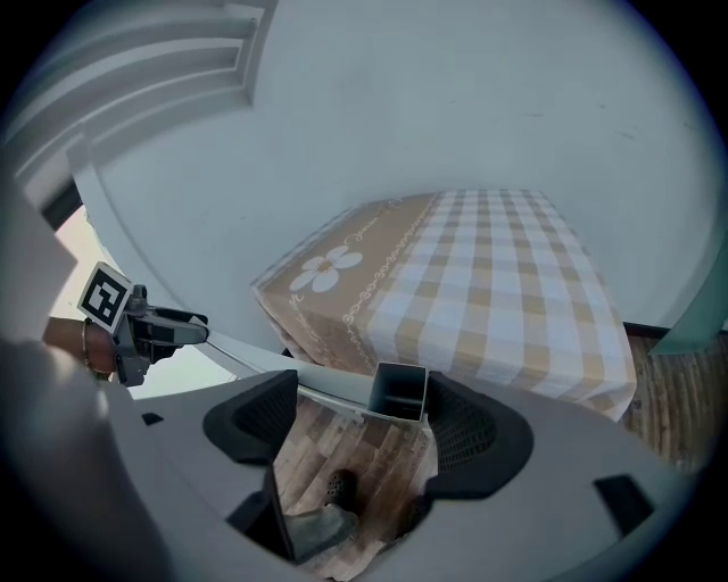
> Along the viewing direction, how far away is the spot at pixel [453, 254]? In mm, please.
About 279 millimetres from the camera.
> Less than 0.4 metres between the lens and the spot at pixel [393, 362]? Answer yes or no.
yes
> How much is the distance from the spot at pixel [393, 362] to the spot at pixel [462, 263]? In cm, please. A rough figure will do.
They're about 19 centimetres apart.
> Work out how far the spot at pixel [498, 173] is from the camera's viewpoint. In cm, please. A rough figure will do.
Around 46 centimetres.
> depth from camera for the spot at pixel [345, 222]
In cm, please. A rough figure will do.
The spot at pixel [345, 222] sits about 62 centimetres away.
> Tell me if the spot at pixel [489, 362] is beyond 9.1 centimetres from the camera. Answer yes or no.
yes
